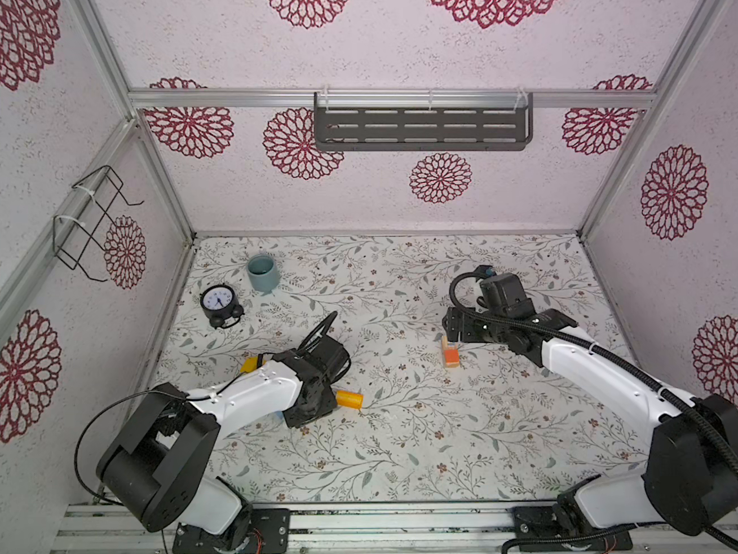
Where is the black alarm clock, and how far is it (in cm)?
(219, 302), 104.9 cm
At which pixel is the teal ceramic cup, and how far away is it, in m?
(264, 269), 1.105 m
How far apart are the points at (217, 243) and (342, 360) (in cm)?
65.2
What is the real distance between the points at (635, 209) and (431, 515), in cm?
88.2
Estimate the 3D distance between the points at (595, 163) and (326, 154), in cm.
71.2
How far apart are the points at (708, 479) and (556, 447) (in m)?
0.451
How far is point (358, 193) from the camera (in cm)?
118.9
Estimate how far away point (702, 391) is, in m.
0.858
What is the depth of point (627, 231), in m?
1.085
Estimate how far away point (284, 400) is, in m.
0.610
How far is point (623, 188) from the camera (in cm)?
111.8
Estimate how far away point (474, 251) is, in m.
1.196
